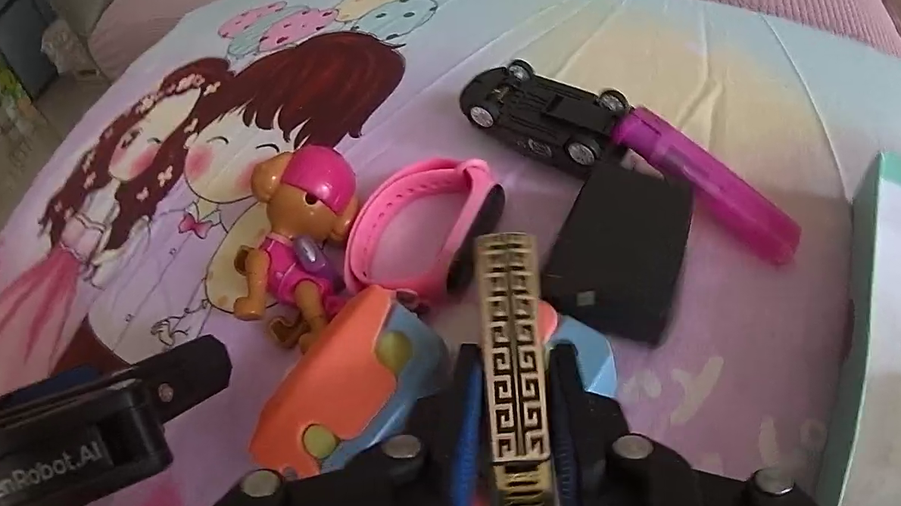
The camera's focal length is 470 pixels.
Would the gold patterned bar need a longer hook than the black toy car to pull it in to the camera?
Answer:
no
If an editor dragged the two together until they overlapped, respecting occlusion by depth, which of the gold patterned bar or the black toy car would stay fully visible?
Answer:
the gold patterned bar
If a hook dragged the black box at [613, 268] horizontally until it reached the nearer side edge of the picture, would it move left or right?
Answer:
right
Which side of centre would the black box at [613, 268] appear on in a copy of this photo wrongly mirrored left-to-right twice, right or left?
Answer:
right
